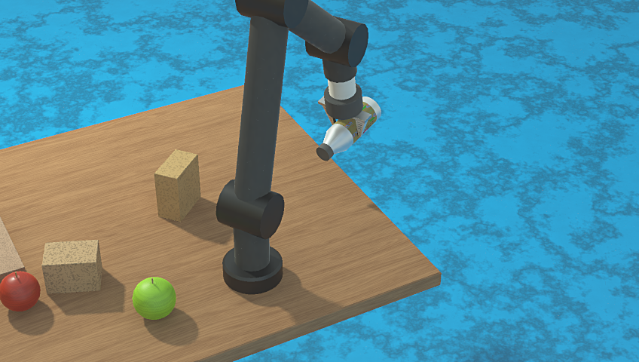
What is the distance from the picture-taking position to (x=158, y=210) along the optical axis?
1.966 meters

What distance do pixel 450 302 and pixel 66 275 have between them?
1.232 meters

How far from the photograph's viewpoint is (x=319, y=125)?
3418mm

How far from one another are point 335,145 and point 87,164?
486 mm

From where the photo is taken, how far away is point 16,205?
1999 millimetres

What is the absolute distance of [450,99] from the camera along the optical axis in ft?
11.628

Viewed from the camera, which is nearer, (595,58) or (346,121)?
(346,121)

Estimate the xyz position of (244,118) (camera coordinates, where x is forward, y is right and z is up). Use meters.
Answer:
(1.683, -0.114, 0.094)

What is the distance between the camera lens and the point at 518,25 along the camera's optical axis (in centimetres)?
395.8

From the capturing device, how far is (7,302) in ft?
5.714

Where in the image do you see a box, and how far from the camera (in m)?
[71,266], 1.778 m

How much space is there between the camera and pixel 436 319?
2.715 m

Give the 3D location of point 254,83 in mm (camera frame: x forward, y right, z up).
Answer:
(1652, -97, 145)

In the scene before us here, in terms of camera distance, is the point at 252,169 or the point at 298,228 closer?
the point at 252,169

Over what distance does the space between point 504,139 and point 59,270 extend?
6.167ft

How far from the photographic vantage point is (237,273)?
1.797m

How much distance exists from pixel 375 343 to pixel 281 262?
882mm

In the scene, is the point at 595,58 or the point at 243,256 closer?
the point at 243,256
